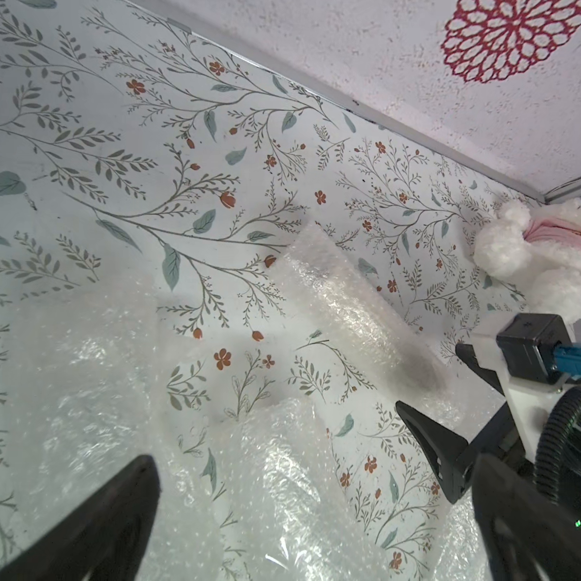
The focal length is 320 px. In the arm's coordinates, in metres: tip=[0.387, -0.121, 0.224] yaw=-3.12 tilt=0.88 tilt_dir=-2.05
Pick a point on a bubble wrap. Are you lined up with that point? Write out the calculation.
Bubble wrap: pixel (305, 539)
Spot straight below the gripper: (191, 417)
Error right in the image ≈ 0.069 m
Error up in the image ≈ -0.073 m
Image right, in the arm's axes = (cos(yaw), sin(yaw)) = (cos(-3.12), sin(-3.12)) = (-1.000, -0.022)
Image up, in the arm's axes = (-sin(yaw), cos(yaw)) = (0.022, -1.000)
Move = error right × image right + error up × image up = 0.069 × (-1.000, -0.022) + (-0.073) × (0.022, -1.000) = (-0.071, 0.071) m
Target = tip + move = (0.387, -0.121) + (-0.071, 0.071) = (0.316, -0.050) m
Distance to move = √((-0.071)² + 0.071²) = 0.100 m
Lined up (within 0.02 m)? 0.100 ≥ 0.02, so no
